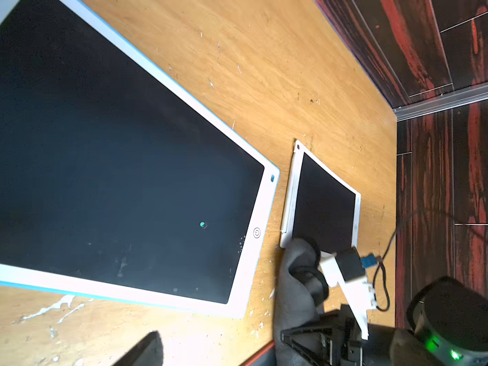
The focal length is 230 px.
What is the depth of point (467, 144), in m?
0.687
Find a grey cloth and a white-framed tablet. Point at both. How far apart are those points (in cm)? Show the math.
Grey cloth: pixel (295, 310), depth ~ 31.0 cm
White-framed tablet: pixel (55, 278), depth ~ 16.3 cm
Difference in the image plane ~ 20.0 cm
Depth difference = 31.0 - 16.3 = 14.7 cm
Straight-line distance = sqrt(difference in the image plane**2 + depth difference**2) = sqrt(20.0**2 + 14.7**2) = 24.8 cm
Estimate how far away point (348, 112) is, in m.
0.530
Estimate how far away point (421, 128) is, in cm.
76.9
